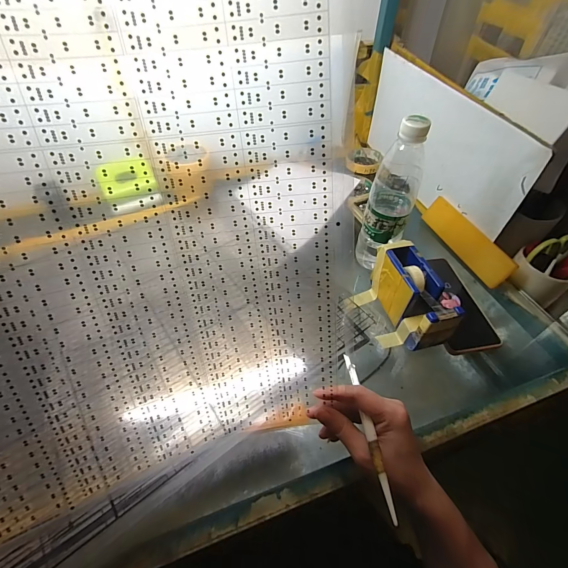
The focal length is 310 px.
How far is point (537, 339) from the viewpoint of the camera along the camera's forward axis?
482 millimetres

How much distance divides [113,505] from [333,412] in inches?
9.37

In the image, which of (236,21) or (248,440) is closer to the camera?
(236,21)

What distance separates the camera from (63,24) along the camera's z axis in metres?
0.17

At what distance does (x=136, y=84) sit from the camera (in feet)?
0.62

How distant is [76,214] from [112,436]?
18.5cm

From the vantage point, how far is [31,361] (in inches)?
8.77

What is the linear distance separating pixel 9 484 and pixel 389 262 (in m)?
0.44

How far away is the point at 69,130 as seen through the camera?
191 millimetres

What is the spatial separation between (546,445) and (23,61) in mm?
1142

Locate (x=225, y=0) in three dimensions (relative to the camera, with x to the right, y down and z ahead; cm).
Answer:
(-3.3, -16.1, 17.4)

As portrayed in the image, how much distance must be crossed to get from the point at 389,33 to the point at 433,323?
61.4 centimetres

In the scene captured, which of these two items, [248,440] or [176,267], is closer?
[176,267]

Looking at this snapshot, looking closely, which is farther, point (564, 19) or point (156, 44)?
point (564, 19)

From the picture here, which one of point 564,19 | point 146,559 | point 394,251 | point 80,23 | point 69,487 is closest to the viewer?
point 80,23

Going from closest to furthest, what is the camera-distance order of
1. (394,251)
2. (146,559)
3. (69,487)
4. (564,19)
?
1. (69,487)
2. (146,559)
3. (394,251)
4. (564,19)

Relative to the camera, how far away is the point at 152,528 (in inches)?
11.73

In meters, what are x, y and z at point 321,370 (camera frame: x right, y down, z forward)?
(0.036, 0.083, 0.296)

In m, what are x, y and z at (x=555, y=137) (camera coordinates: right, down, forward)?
(0.383, -0.207, 0.431)

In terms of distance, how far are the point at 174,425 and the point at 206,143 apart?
24.3 centimetres

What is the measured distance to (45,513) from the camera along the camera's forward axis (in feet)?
0.84

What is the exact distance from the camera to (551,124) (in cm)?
43.7

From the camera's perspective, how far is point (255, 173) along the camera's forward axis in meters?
0.22
